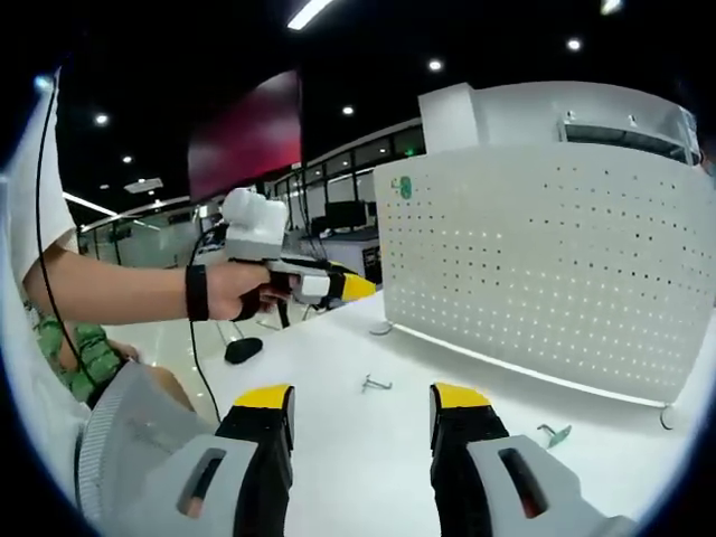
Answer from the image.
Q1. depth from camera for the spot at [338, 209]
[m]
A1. About 3.050 metres.

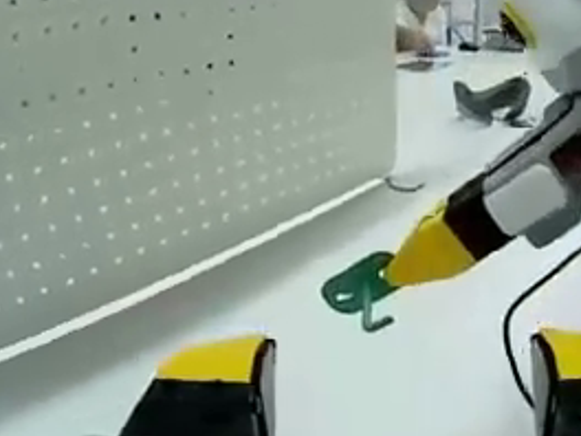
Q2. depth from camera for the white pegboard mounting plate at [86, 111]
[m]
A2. About 0.357 metres.

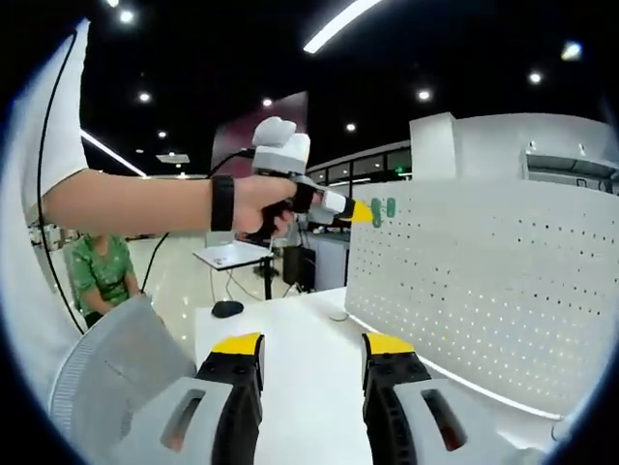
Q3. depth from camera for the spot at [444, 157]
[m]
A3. About 2.101 metres.

